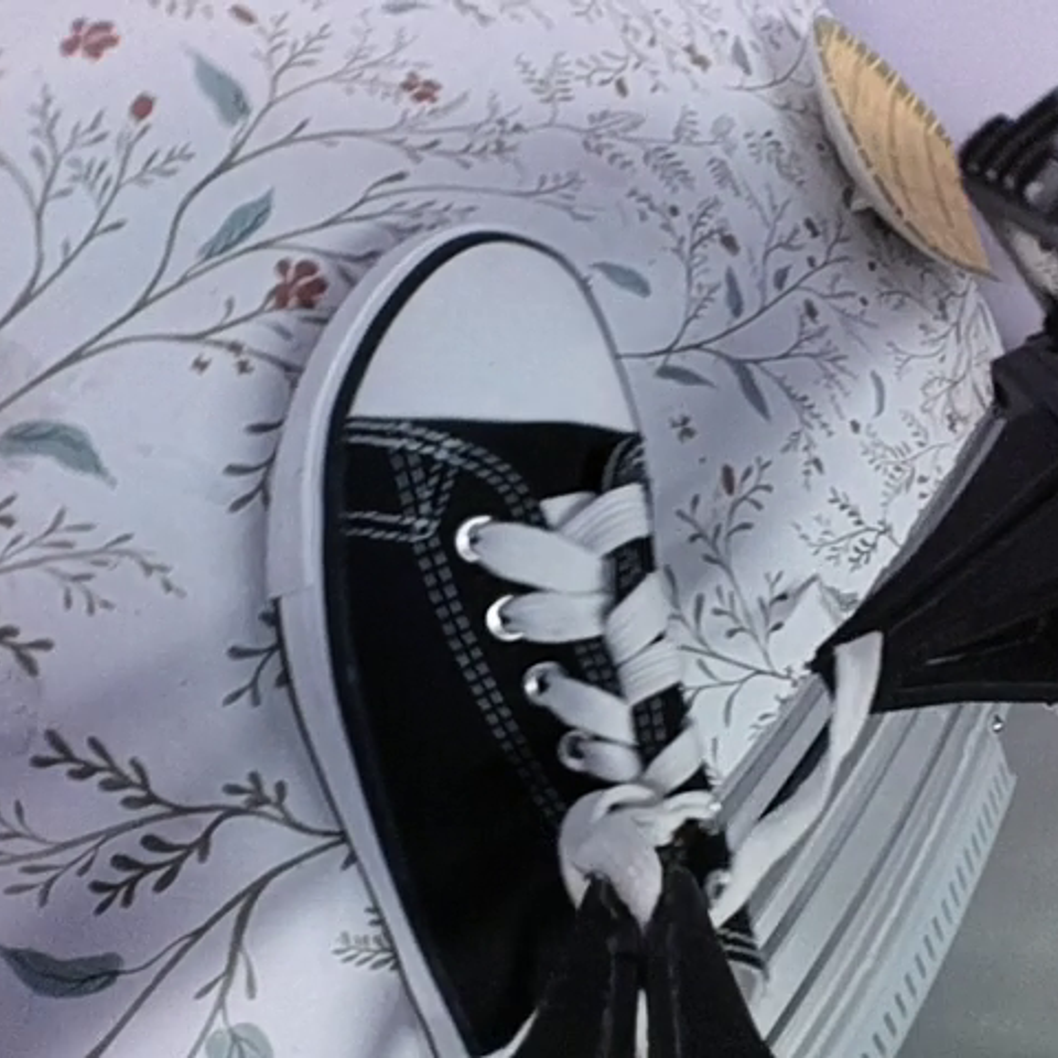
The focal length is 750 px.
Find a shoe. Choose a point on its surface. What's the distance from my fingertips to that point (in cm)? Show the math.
Where the fingertips would meet: pixel (641, 899), depth: about 9.4 cm
Shoe: pixel (466, 589), depth: about 14.5 cm
Forward = object depth - fingertip depth = 14.5 - 9.4 = 5.1 cm
Right of the fingertips: about -3.4 cm
Down from the fingertips: about -3.8 cm
Straight-line distance = sqrt(forward^2 + right^2 + down^2) = sqrt(5.1^2 + (-3.4)^2 + (-3.8)^2) = 7.2 cm
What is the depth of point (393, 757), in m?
0.133
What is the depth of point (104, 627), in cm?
12.2
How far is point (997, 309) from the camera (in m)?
0.576
